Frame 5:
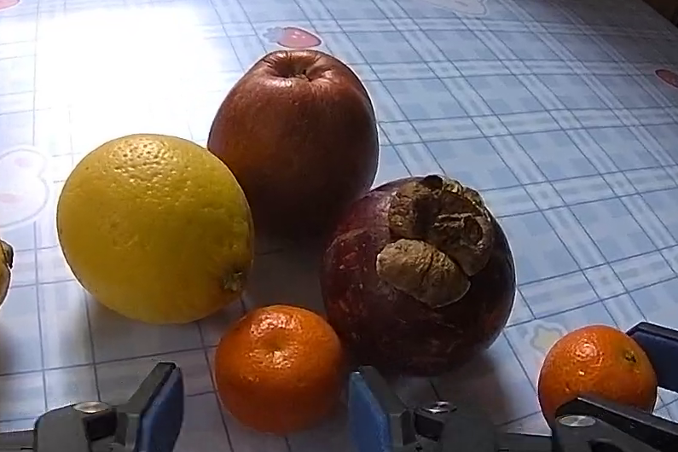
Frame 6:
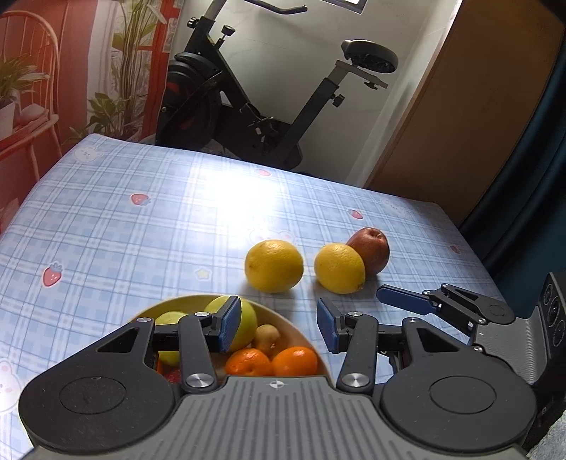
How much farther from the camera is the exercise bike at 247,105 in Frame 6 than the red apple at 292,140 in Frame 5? 52.4 centimeters
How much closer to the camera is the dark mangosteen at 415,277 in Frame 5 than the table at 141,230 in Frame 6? 10.9 centimeters
